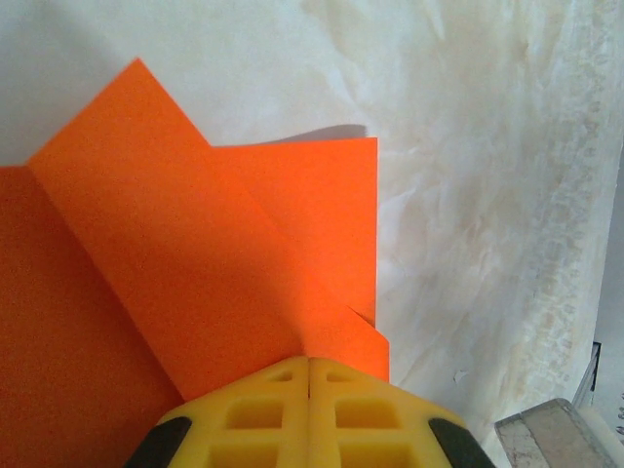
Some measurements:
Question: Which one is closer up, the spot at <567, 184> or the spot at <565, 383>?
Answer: The spot at <567, 184>.

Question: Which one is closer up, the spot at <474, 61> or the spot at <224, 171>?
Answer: The spot at <224, 171>.

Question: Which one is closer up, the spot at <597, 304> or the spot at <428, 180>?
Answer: The spot at <428, 180>.

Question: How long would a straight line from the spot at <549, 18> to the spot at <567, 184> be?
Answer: About 5.1 inches.

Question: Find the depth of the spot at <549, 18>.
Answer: About 7.7 inches.

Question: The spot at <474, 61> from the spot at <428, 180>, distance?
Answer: About 2.1 inches.

